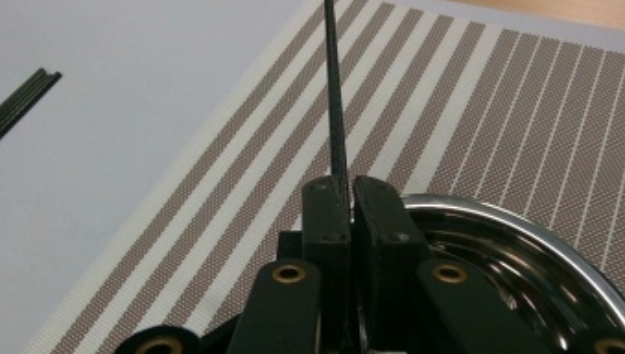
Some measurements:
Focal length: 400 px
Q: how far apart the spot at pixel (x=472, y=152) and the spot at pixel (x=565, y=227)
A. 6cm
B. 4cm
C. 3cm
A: A.
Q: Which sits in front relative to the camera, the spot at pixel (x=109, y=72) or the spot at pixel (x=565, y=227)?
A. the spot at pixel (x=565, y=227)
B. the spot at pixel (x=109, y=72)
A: A.
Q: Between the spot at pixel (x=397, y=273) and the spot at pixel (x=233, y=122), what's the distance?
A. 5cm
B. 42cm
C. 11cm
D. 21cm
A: D.
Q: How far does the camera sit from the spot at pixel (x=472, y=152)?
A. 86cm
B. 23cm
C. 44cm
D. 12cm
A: B.
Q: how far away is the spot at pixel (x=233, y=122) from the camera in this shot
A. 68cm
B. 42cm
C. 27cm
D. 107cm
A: C.
